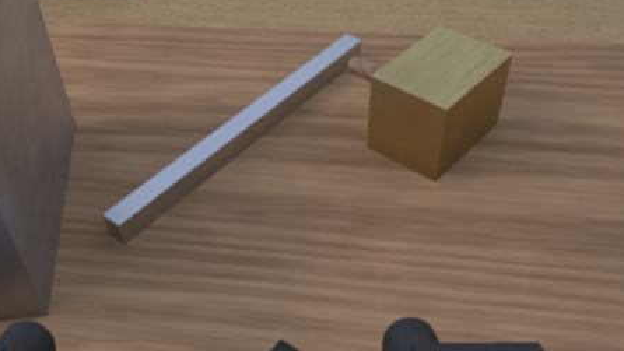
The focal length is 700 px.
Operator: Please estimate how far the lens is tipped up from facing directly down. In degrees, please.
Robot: 47
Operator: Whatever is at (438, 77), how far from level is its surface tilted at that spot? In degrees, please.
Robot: 0
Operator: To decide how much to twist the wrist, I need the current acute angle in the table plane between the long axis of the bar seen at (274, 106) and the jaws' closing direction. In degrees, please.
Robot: 49
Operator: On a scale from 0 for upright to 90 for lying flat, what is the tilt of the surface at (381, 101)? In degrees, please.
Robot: 0
